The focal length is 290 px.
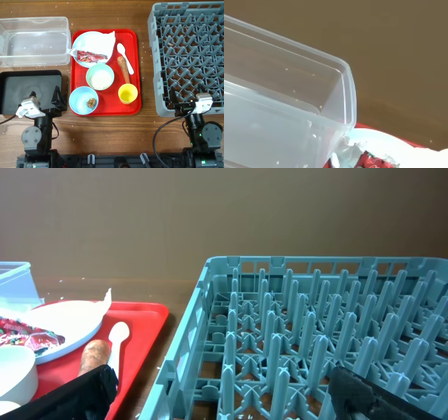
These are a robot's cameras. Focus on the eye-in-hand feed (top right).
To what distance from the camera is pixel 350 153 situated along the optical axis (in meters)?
0.342

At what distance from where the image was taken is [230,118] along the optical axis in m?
0.278

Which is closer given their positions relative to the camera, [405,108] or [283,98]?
[283,98]

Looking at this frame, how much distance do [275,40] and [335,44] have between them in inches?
7.88

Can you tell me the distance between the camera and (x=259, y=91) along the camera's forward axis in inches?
17.83

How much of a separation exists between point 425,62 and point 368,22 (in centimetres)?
14.5

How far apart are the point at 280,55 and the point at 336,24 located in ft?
0.631

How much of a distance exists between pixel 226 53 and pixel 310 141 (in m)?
0.222

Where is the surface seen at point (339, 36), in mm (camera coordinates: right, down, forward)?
(5, -92, 588)

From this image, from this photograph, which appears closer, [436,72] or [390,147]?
[390,147]

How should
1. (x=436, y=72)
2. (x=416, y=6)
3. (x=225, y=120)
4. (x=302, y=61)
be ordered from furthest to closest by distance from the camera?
(x=436, y=72), (x=416, y=6), (x=302, y=61), (x=225, y=120)

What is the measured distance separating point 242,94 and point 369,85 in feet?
1.332

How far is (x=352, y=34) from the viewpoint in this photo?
1.926 ft

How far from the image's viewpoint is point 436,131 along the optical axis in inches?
23.88

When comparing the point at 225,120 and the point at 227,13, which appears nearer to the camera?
the point at 225,120

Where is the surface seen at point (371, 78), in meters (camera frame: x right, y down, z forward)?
(0.073, -0.011, 0.625)

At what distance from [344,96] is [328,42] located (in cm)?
25.4

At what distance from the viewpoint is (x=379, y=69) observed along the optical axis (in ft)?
2.020

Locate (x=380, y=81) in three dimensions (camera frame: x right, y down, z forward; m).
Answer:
(0.092, -0.004, 0.628)

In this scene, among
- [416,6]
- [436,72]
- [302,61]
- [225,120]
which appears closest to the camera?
[225,120]

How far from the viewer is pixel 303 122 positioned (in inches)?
10.78

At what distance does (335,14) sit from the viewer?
1.871 ft

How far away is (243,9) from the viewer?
1.864 ft
